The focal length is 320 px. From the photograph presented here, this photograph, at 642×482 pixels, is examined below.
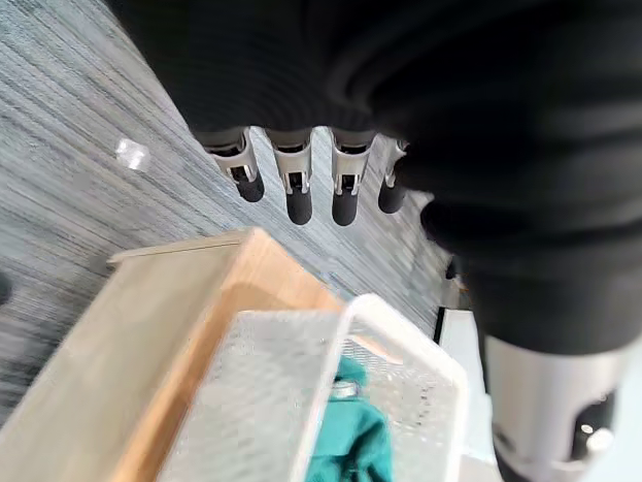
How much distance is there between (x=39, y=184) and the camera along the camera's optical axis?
18.42 inches

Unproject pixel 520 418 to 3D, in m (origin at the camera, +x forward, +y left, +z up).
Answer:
(0.067, -0.043, -0.038)

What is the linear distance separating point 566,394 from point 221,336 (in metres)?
0.251

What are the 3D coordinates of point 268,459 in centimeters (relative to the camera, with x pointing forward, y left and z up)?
(19.0, 3.2, -13.2)

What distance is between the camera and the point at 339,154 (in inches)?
5.16

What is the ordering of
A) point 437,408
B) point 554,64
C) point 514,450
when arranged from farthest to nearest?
point 437,408 → point 514,450 → point 554,64

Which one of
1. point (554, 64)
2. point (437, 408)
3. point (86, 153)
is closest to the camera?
point (554, 64)

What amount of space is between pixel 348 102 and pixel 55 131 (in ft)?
1.908

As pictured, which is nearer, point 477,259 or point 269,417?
point 477,259

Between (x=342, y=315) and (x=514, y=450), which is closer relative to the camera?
(x=514, y=450)

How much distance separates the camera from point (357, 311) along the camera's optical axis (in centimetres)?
22.4

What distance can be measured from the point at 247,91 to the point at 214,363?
239 mm

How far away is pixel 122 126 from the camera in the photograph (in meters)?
0.542

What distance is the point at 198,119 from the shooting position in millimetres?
79

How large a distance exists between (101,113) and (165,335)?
42.1cm

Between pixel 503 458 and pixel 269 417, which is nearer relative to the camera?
pixel 503 458

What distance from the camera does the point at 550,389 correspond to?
6.1cm

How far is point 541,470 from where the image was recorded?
0.068m

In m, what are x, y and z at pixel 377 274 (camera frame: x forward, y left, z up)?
(1.145, -0.203, -0.119)

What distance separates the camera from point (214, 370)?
9.97 inches

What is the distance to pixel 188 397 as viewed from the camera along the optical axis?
0.248 m

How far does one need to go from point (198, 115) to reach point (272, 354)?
19.2 cm

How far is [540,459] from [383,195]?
4.30 inches
